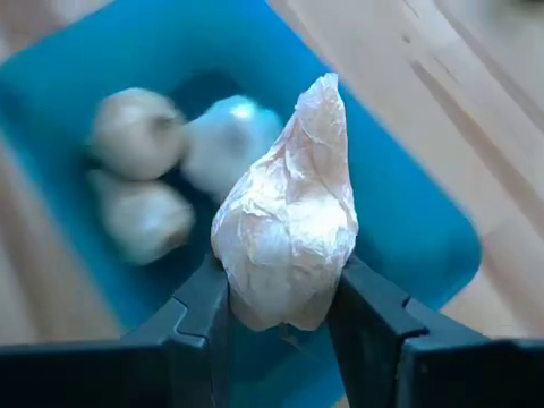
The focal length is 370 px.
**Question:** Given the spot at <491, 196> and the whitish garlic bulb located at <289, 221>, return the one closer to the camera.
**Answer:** The whitish garlic bulb located at <289, 221>.

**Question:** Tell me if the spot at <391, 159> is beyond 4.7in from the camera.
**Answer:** Yes.

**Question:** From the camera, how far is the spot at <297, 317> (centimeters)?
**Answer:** Approx. 9.0cm.

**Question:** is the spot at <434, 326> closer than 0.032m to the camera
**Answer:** No.

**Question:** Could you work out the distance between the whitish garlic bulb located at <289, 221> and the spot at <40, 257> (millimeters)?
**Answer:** Approx. 166mm.

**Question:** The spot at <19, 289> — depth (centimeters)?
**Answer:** Approx. 18.5cm.

